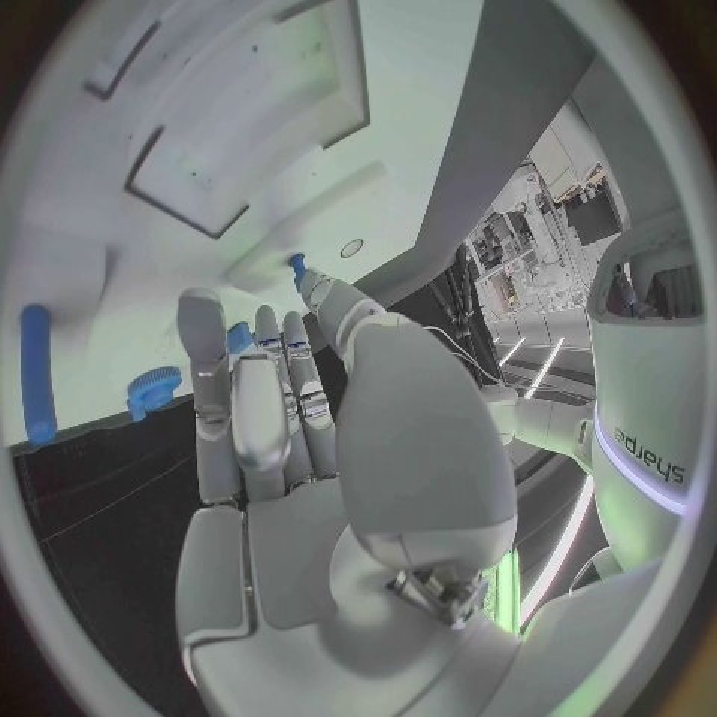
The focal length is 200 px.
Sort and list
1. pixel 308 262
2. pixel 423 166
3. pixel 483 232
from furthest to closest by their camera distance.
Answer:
pixel 483 232
pixel 308 262
pixel 423 166

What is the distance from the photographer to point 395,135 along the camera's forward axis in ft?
0.25

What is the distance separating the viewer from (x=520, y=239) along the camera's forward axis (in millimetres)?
2375

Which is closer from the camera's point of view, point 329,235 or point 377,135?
point 377,135

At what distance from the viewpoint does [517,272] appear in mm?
2751

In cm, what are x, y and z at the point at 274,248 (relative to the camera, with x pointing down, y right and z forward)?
(-5.3, -4.7, 11.0)

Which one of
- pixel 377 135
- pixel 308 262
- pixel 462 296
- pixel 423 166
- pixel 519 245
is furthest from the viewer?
pixel 519 245

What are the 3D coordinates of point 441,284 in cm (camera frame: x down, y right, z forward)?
(-21.5, 33.1, 67.8)

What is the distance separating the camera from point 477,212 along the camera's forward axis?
0.24 metres

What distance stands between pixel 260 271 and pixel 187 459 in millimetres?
821

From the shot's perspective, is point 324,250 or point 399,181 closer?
point 399,181

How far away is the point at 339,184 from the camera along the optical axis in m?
0.09

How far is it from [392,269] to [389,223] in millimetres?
145

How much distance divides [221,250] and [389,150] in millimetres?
99

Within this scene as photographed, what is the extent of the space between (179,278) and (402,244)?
220 millimetres

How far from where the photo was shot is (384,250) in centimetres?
20.9

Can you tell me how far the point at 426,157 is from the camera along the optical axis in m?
0.10

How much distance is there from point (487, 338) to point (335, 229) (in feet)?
5.44

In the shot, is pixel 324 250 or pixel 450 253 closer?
pixel 324 250

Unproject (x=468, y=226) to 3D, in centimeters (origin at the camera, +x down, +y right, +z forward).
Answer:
(-17.6, 19.5, 27.6)

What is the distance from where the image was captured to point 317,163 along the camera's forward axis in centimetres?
7.3

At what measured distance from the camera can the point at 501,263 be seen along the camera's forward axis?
283.1 centimetres

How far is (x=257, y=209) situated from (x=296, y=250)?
0.05 meters
